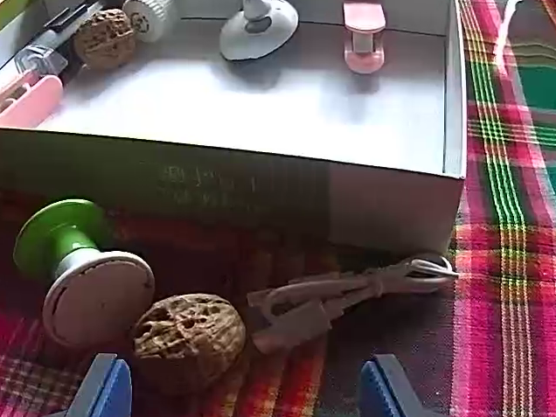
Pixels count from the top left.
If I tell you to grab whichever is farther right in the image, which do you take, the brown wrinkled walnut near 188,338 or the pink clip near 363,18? The pink clip.
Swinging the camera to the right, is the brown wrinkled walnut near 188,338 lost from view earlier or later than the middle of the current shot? Earlier.
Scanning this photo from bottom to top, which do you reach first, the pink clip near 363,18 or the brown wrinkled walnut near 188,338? The brown wrinkled walnut.
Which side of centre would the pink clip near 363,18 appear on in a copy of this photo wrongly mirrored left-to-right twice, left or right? Right.
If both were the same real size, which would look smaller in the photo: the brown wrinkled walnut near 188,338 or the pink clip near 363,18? The pink clip.
